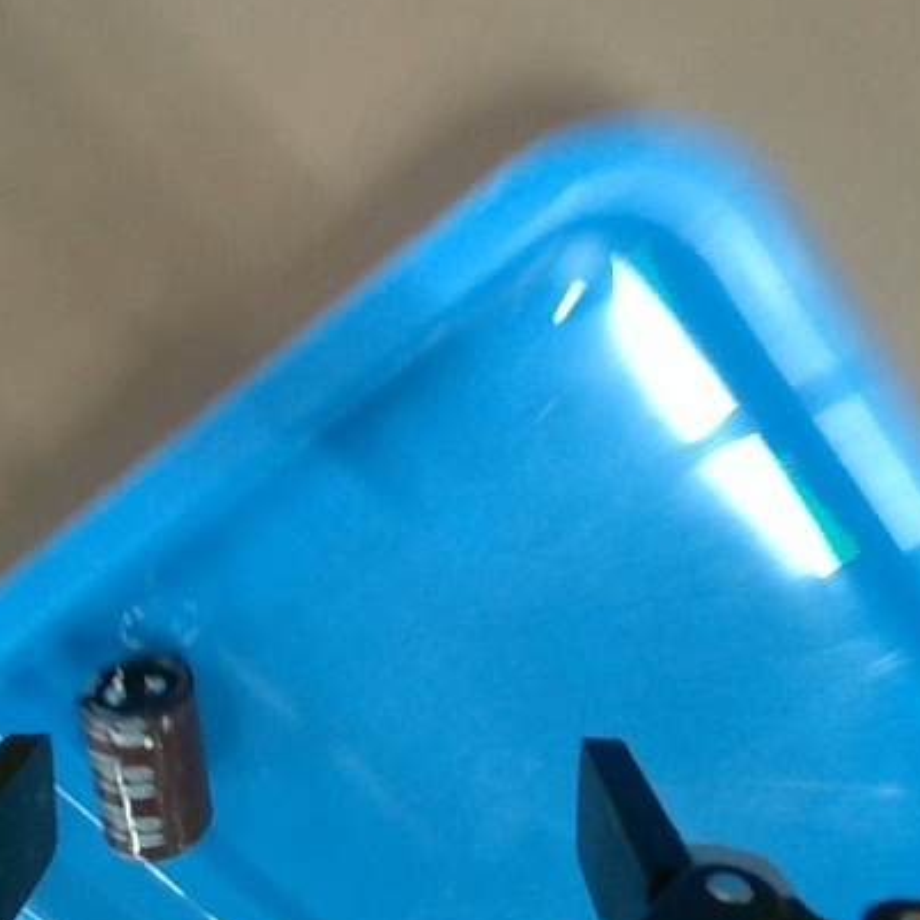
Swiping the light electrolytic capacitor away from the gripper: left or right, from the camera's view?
Left
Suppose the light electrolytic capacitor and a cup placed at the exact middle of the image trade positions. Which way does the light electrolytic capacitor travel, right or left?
Right
